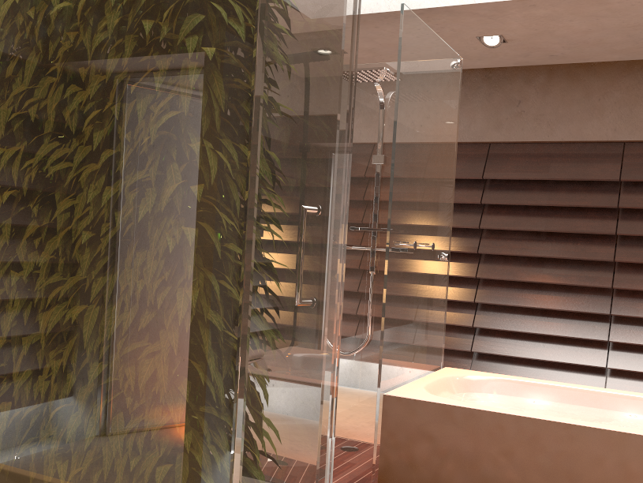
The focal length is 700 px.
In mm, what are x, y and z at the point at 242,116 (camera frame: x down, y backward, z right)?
(-207, -1178, -130)

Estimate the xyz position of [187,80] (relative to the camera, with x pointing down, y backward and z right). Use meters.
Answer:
(-0.28, -1.23, -0.23)

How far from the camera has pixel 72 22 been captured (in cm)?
136

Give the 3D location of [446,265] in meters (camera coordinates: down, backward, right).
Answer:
(0.13, -3.80, 0.69)

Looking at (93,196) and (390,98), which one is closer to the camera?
(93,196)

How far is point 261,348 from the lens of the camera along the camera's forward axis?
1197 mm

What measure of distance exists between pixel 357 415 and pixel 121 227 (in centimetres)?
301

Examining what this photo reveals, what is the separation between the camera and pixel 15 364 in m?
1.42

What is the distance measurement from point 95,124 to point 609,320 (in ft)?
14.5

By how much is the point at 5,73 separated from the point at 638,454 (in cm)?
241

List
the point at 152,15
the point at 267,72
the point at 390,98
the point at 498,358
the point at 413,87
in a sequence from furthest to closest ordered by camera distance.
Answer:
1. the point at 498,358
2. the point at 390,98
3. the point at 413,87
4. the point at 152,15
5. the point at 267,72

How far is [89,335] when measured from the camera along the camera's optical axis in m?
1.32

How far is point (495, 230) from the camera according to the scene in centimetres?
533

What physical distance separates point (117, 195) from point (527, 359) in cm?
444

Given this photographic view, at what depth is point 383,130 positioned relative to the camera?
13.2 feet

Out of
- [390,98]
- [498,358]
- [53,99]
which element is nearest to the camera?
[53,99]

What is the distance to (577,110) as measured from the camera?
5.06 m

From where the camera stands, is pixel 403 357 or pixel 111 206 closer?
pixel 111 206

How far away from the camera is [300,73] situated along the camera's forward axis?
49.9 inches

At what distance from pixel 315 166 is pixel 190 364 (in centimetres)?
43

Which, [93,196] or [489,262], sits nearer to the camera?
[93,196]

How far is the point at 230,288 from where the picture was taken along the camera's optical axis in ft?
3.87

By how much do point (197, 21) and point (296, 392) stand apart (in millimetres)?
687
